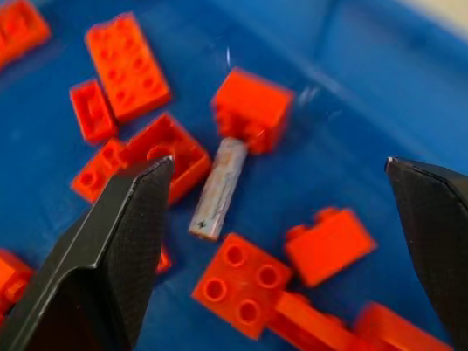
**I'm curious, is the orange brick at (250, 108) narrower than 2.4 cm? Answer yes or no.**
No

**For grasp planning: is the width of the battery at (217, 188) more than 3 cm? Answer yes or no.**
No

**In the image, is the battery at (217, 188) down or up with respect to the orange brick at (250, 108)?**
Down

